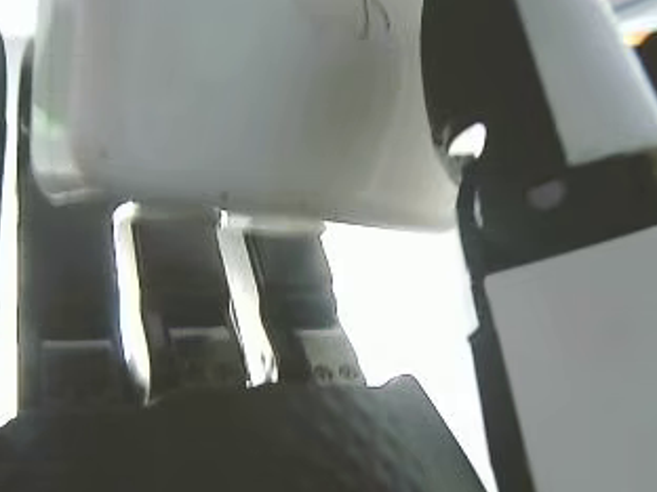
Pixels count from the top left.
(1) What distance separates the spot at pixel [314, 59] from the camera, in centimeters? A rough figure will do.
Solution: Around 10 cm.
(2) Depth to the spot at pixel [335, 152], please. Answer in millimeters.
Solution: About 98 mm.
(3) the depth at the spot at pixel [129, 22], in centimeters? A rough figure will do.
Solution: About 8 cm.
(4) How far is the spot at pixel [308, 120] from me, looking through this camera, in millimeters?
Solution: 96 mm from the camera.
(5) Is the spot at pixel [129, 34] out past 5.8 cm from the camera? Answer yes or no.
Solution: Yes
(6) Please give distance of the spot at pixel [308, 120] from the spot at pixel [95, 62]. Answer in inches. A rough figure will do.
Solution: roughly 1 in
